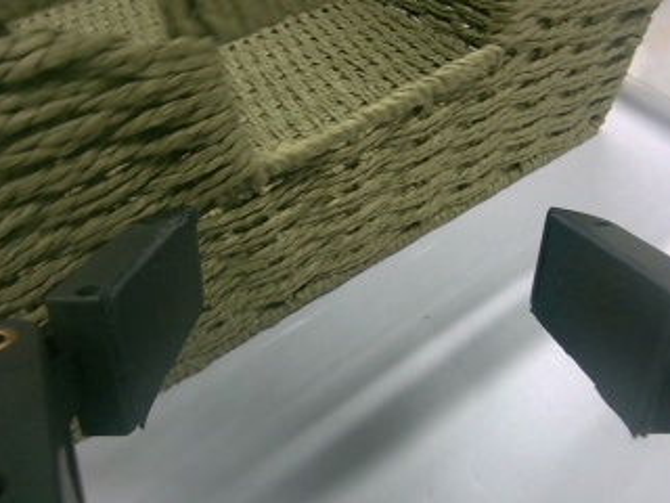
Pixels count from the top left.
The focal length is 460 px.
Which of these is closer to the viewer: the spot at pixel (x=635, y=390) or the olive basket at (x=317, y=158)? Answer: the spot at pixel (x=635, y=390)
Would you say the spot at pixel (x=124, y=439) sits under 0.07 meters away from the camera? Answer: no
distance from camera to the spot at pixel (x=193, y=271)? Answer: 9.5 centimeters
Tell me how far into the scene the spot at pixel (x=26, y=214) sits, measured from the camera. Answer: 8.9 centimeters
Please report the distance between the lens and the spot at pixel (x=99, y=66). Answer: 7.8 centimeters
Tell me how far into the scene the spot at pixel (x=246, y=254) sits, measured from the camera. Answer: 13.1 centimeters
